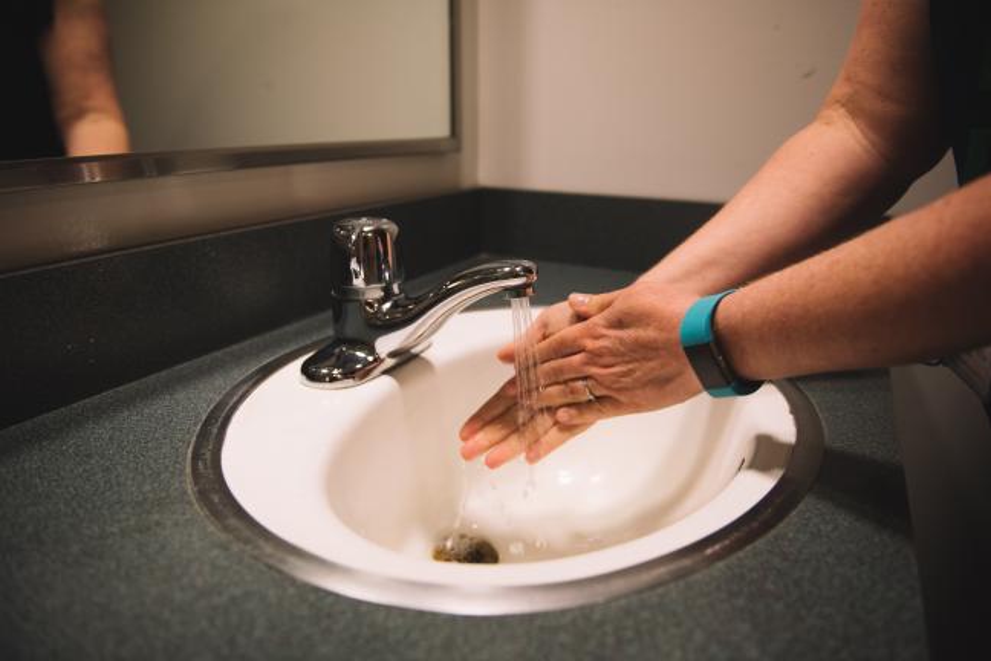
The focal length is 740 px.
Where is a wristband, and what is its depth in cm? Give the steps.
Location: (710, 351)
Edge pixels: (693, 303), (727, 395)
Size in pixels = √((727 - 693)² + (395 - 303)²) = 98 px
Actual size ≈ 6.2 cm
Depth = focal length × actual size / size in pixels = 740 × 6.2 / 98 = 46.8 cm
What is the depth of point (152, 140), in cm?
57.0
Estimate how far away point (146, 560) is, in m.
0.375
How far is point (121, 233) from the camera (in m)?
0.565
